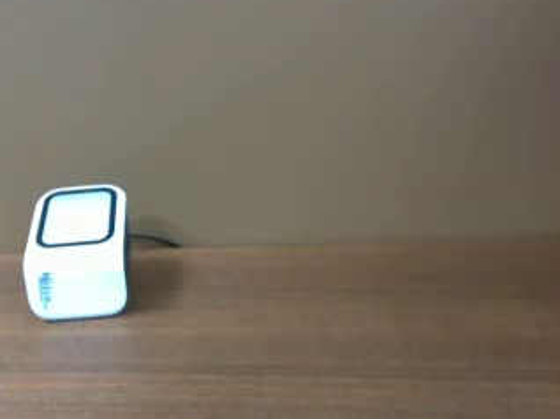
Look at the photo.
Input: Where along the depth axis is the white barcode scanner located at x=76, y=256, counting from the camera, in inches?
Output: 19.8 inches
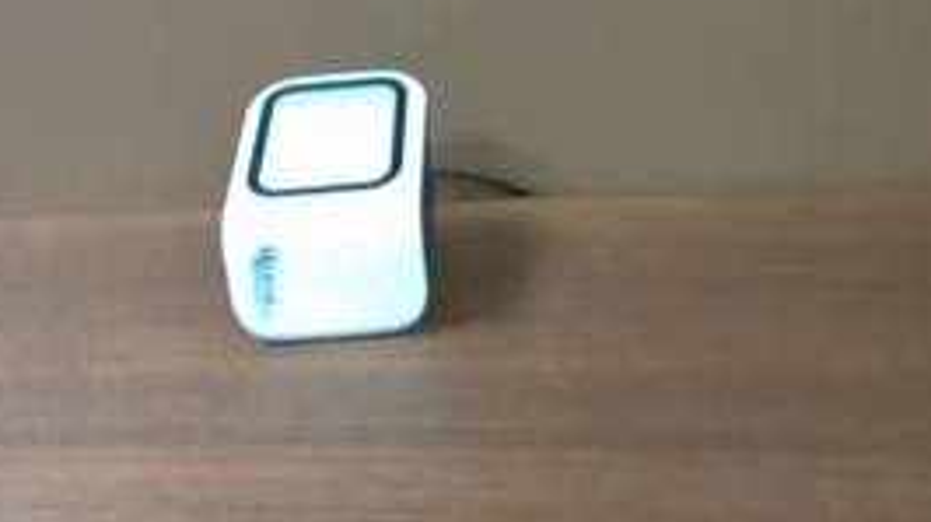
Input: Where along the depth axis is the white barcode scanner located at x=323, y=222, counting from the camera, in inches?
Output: 19.7 inches
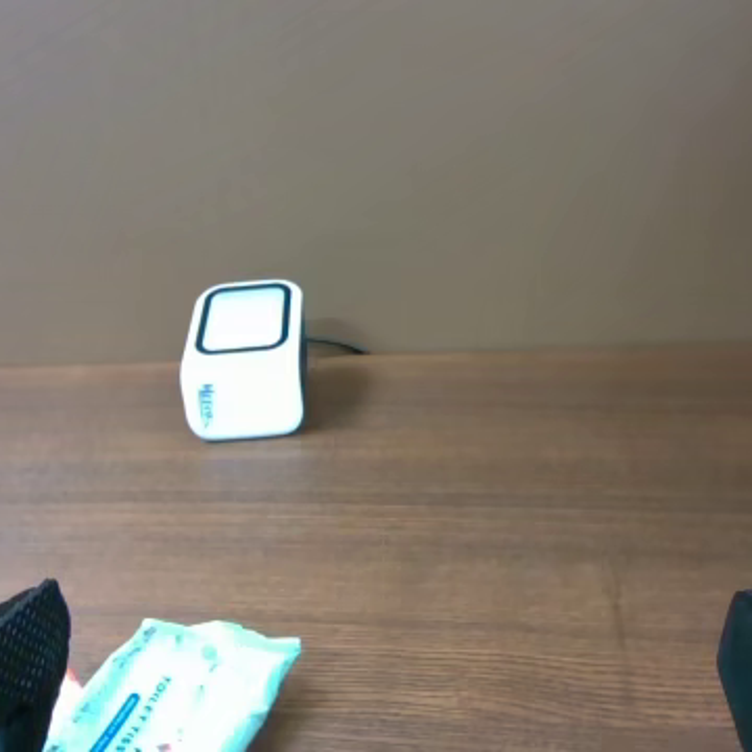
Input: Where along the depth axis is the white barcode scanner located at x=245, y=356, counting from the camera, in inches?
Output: 20.0 inches
